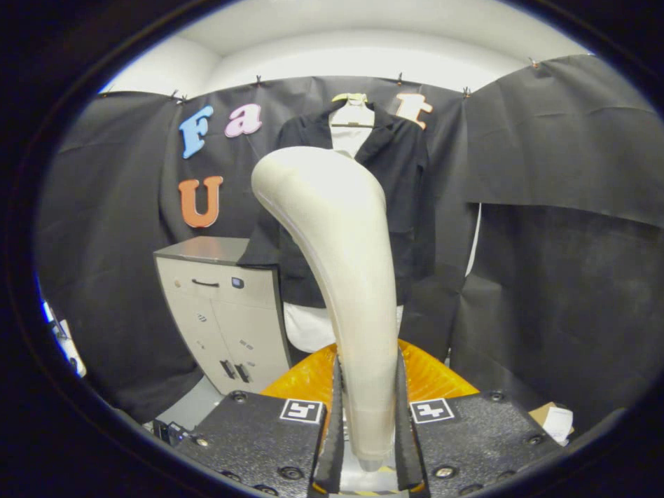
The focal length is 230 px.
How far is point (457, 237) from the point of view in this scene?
3.168ft

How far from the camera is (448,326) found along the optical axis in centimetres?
103.0

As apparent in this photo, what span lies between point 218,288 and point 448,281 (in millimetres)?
1007

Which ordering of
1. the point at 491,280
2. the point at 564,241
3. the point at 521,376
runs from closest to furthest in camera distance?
the point at 564,241
the point at 521,376
the point at 491,280

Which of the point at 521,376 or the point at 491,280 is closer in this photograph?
the point at 521,376

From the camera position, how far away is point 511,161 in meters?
0.578

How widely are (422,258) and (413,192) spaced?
0.215 metres

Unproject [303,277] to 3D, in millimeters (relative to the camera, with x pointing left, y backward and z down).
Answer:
(75, -577, 82)

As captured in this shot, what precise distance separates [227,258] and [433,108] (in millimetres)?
1275

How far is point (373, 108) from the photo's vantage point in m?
0.538

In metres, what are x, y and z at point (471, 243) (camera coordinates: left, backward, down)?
(-0.679, -0.962, -0.035)

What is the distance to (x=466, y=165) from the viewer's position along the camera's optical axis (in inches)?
35.63

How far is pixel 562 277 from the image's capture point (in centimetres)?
41.3

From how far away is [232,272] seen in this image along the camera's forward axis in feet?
2.012

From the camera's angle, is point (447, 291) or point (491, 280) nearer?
point (491, 280)

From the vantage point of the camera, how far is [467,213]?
0.931 metres

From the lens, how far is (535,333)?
0.513m

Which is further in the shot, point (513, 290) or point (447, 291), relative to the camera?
point (447, 291)

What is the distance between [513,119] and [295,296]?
1073 mm

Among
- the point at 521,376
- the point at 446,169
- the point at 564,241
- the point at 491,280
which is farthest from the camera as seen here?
the point at 446,169

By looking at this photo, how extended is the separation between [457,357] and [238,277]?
1118 millimetres

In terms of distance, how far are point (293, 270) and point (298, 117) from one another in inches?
19.33

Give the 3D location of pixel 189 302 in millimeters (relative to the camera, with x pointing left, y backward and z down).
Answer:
(516, -655, 208)
